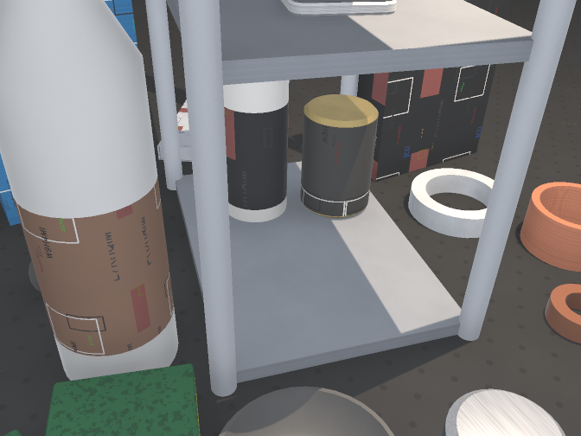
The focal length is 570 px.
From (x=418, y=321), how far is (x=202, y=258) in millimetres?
208

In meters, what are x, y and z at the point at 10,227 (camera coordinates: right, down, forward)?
(-0.286, 0.010, 0.589)

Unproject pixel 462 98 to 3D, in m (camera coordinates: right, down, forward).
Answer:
(0.210, -0.146, 0.687)

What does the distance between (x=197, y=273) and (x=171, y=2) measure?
0.237 metres

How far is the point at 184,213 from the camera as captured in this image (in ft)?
1.955

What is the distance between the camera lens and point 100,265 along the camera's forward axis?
1.165 ft

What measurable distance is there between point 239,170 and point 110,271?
8.62 inches

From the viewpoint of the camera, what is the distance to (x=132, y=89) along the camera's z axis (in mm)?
319

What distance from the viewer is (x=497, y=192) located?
0.395 m

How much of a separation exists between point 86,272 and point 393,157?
0.421 m

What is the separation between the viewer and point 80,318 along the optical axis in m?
0.378

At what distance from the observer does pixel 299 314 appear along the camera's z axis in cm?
47.4

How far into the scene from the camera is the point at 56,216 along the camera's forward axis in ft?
1.091

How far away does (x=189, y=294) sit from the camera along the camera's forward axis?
1.676 feet

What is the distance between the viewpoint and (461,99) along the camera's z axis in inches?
27.04

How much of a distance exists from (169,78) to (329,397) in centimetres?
36.3

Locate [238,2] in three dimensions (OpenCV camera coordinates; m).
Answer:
(-0.036, -0.149, 0.393)
